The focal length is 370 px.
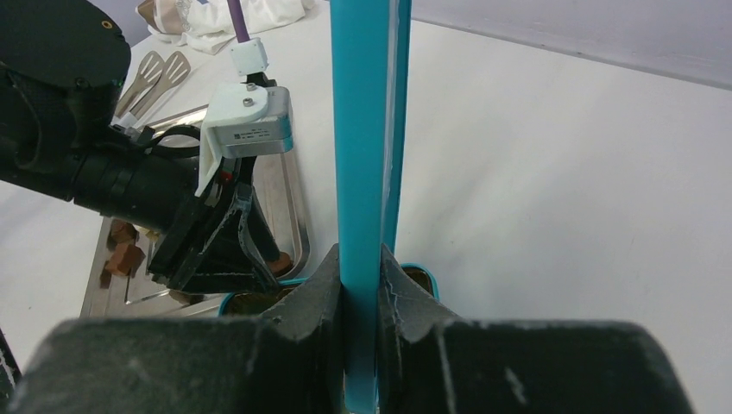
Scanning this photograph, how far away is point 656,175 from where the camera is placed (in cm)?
37.1

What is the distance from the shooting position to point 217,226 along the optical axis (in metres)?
0.24

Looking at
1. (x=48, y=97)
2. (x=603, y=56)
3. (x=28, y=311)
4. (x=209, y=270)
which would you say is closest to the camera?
(x=48, y=97)

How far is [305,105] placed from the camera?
544mm

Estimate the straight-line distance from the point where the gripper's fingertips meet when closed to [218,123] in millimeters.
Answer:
111

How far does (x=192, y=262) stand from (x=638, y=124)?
0.47 m

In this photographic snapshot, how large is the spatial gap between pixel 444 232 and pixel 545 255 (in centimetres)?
9.5

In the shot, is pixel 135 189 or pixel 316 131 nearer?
pixel 135 189

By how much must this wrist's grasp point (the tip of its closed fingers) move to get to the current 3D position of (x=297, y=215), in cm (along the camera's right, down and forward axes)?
(-7.4, -0.9, 27.4)

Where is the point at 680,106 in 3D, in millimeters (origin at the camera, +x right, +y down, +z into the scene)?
(354, -114, 414)

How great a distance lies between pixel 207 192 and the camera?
226mm

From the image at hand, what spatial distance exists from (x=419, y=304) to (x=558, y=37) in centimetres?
56.8

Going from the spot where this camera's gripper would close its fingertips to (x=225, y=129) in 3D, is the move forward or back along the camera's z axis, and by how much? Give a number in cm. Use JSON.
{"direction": "forward", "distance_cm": 5.4}

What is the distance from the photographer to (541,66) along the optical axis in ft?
1.63

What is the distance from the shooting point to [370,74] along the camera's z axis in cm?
6.9

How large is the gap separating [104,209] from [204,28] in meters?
0.61

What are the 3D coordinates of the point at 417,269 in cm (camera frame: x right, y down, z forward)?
(4.5, 5.2, 31.7)

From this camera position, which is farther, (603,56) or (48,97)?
(603,56)

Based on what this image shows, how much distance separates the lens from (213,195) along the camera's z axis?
0.750 ft

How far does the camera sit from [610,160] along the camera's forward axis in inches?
15.39

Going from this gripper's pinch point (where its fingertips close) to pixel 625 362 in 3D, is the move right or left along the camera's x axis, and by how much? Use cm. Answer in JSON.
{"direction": "right", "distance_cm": 2.4}

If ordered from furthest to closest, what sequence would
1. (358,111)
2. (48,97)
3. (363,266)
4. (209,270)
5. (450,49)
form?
(450,49) → (209,270) → (48,97) → (363,266) → (358,111)

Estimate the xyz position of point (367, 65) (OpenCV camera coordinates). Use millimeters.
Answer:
(1, -26, 68)

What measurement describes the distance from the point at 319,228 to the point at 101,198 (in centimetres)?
22.2

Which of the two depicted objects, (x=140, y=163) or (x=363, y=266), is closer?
(x=363, y=266)

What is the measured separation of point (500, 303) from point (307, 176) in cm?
26.3

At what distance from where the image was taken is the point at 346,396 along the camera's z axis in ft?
0.38
